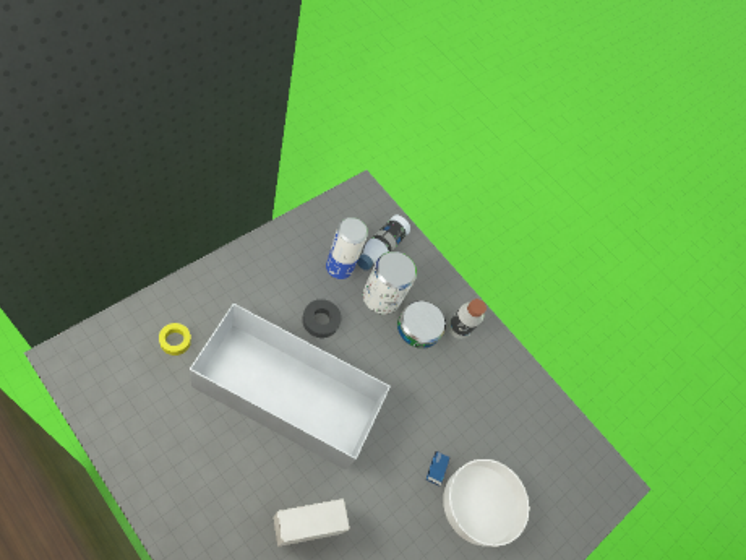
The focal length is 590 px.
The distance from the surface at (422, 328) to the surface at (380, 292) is 104 millimetres.
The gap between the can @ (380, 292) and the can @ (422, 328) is 11 millimetres.
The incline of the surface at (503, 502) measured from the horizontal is 0°.
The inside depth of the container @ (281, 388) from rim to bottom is 84 millimetres.
